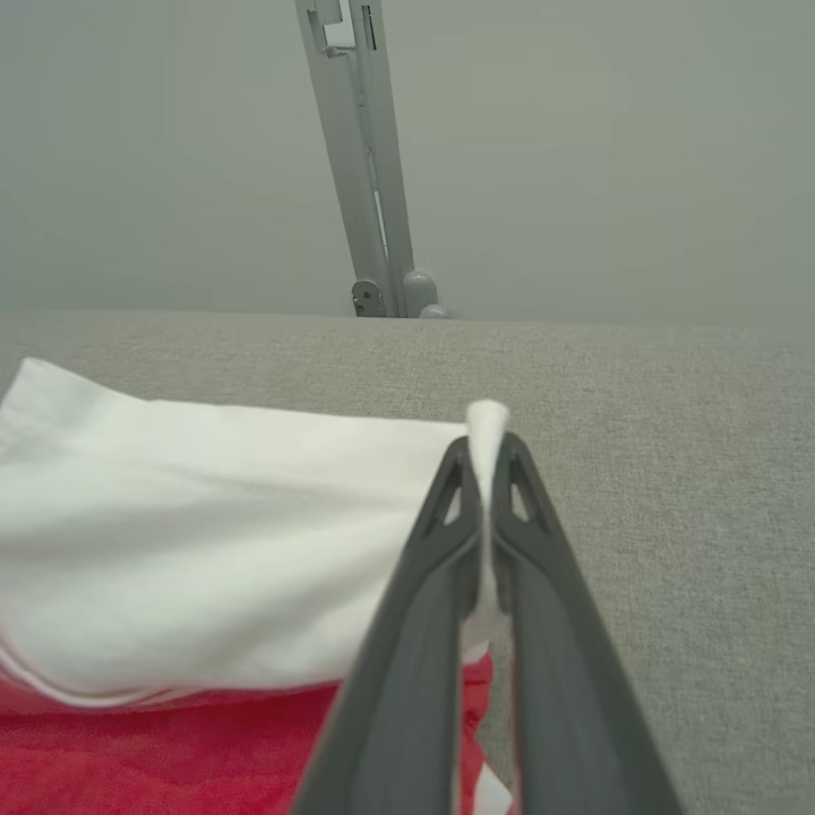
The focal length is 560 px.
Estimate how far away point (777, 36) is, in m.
0.422
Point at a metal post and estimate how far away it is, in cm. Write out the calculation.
Location: (359, 159)
Edges: (329, 165), (399, 151)
Size in the image = √((399 − 329)² + (165 − 151)²) = 71 px
Actual size ≈ 7.2 cm
Distance = focal length × actual size ÷ size in the image = 560 × 7.2 ÷ 71 = 56.8 cm
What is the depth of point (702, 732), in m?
0.161
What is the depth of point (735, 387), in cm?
27.8
